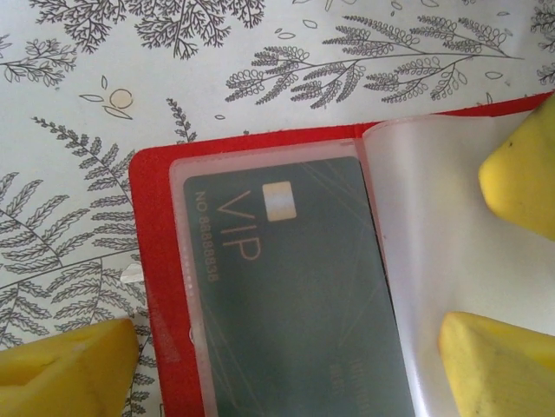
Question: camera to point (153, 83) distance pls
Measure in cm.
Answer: 11.5 cm

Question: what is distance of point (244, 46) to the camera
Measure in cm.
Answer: 12.0 cm

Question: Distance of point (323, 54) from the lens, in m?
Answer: 0.121 m

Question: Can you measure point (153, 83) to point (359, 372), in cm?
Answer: 11.2 cm

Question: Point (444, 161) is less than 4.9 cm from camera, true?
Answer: no

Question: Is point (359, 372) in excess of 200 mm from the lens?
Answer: no

